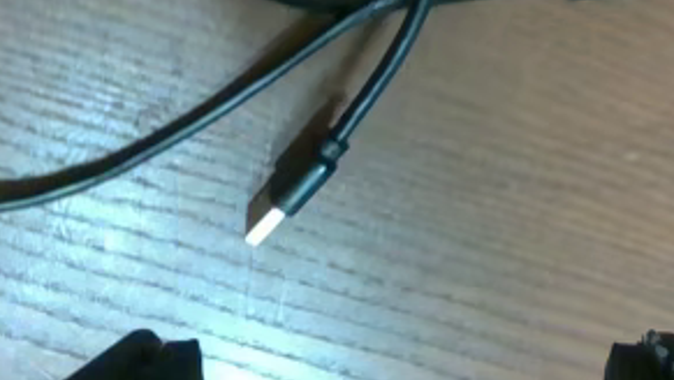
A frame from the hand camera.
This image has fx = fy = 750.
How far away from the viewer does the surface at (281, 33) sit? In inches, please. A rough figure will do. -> roughly 7 inches
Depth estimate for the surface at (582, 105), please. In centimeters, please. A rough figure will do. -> roughly 21 centimeters
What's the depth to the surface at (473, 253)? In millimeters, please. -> roughly 216 millimeters
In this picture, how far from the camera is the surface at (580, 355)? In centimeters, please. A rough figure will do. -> roughly 23 centimeters
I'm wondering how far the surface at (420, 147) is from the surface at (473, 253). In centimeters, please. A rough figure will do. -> roughly 4 centimeters
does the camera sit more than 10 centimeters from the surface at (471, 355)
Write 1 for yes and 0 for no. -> 1
